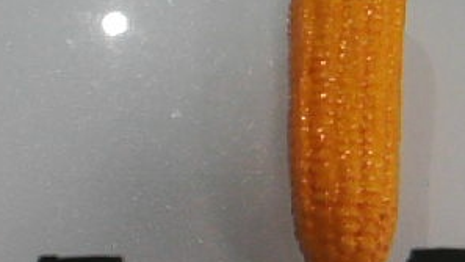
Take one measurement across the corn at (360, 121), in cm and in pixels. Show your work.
True span ≈ 4.0 cm
Edges: (288, 119), (401, 123)
Span in pixels = √((401 - 288)² + (123 - 119)²) = 113 px
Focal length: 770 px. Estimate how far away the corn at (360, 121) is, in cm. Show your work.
Depth = focal length × true span / span in pixels = 770 × 4.0 / 113 = 27.3 cm
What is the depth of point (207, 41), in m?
0.333
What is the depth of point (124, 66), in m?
0.331
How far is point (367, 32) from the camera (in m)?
0.277
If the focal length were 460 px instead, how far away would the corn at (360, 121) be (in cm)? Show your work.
Depth = focal length × true span / span in pixels = 460 × 4.0 / 113 = 16.3 cm
